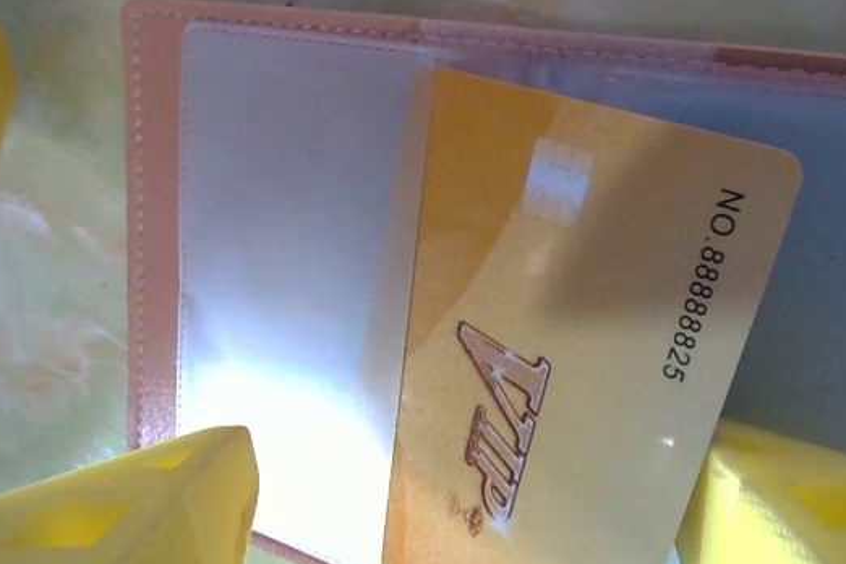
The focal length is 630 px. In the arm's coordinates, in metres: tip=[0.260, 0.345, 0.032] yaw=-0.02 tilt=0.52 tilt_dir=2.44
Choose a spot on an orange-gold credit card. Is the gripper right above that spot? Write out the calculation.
Orange-gold credit card: at (587, 347)
Spot straight below the gripper: (460, 445)
Offset right in the image ~ 0.019 m
Offset up in the image ~ 0.017 m
Image right, in the arm's axes = (cos(yaw), sin(yaw)) = (cos(-0.02), sin(-0.02)) = (1.000, -0.020)
Image up, in the arm's axes = (-sin(yaw), cos(yaw)) = (0.020, 1.000)
Move = offset right * image right + offset up * image up = 0.019 * (1.000, -0.020) + 0.017 * (0.020, 1.000) = (0.019, 0.017) m
New position = tip + move = (0.260, 0.345) + (0.019, 0.017) = (0.279, 0.362) m
Distance to move = sqrt(0.019**2 + 0.017**2) = 0.025 m
Lined up (within 0.02 m)? 0.025 >= 0.02, so no
